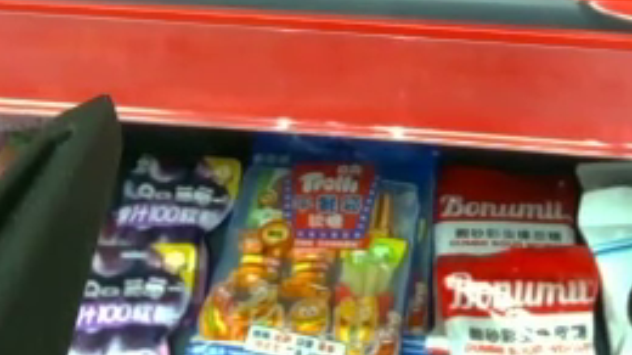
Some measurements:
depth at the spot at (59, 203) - 106 millimeters
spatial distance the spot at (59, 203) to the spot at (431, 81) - 164 millimeters
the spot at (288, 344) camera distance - 588 millimeters
